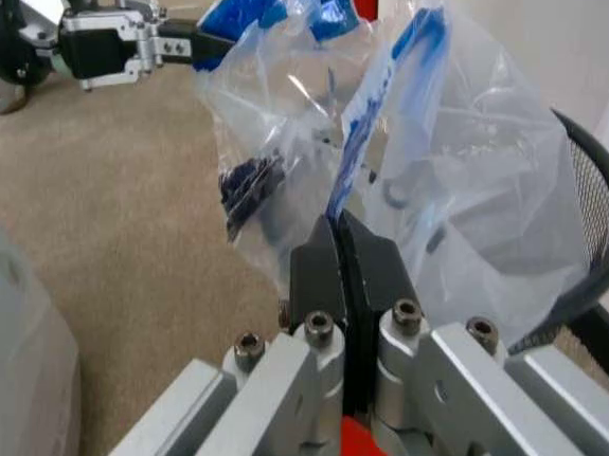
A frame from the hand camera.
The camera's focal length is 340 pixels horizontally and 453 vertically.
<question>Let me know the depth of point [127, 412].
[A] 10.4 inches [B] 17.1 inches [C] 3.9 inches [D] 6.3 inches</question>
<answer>B</answer>
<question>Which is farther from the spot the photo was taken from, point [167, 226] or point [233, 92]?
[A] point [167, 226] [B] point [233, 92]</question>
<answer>A</answer>
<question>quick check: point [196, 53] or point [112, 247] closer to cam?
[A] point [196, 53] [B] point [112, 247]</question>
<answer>A</answer>
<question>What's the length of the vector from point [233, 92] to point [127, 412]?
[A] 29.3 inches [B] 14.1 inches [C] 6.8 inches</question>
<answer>B</answer>
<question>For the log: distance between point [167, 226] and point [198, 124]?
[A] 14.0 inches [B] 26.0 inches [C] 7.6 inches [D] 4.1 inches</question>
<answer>A</answer>
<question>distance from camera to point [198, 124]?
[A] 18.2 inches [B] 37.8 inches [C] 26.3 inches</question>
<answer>B</answer>
